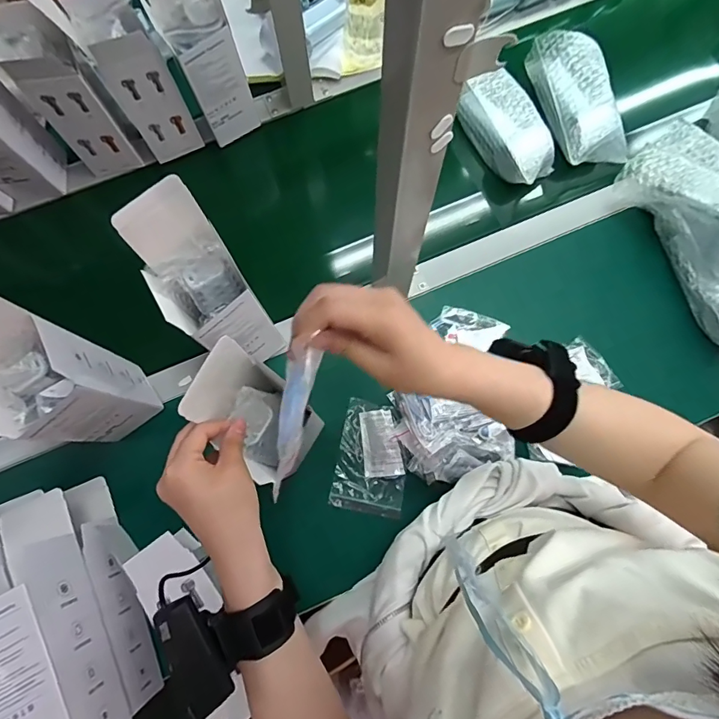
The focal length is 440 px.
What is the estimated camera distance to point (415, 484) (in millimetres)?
530

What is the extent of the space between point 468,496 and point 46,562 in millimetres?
409

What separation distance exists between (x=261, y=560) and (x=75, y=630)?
23.5 centimetres

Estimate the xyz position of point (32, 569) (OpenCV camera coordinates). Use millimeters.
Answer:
(-298, 191, 404)

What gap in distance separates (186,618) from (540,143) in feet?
2.15

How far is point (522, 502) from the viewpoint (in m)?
0.45

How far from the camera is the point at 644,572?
9.03 inches

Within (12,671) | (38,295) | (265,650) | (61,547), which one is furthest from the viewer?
(38,295)

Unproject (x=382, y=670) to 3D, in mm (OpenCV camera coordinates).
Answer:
(19, 261, 373)

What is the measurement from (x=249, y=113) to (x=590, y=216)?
51.3cm

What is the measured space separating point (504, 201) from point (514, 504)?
0.45 metres

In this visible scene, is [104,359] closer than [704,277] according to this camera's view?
Yes

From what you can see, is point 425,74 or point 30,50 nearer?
point 425,74

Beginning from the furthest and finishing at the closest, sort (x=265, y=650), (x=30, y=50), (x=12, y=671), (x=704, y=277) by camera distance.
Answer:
(x=704, y=277)
(x=30, y=50)
(x=12, y=671)
(x=265, y=650)

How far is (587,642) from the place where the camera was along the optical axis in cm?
21.6

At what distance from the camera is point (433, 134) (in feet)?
0.98

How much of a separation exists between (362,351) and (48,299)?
778mm

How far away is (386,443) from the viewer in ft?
1.76

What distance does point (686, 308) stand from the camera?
1.955 ft

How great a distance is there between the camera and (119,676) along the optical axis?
17.01 inches

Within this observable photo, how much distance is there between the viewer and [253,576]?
1.051 feet

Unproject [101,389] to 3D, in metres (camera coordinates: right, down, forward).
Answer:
(-0.263, 0.031, 0.453)

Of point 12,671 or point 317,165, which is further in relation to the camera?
point 317,165
